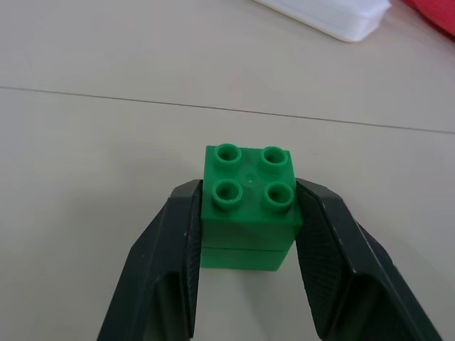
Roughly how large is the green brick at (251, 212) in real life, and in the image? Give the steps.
Real span ≈ 3.5 cm
Opposite edges: (250, 248), (255, 149)
Span in pixels = √((255 - 250)² + (248 - 149)²) = 99 px
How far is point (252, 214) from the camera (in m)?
0.085
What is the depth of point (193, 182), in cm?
9.3
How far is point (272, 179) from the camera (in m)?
0.093
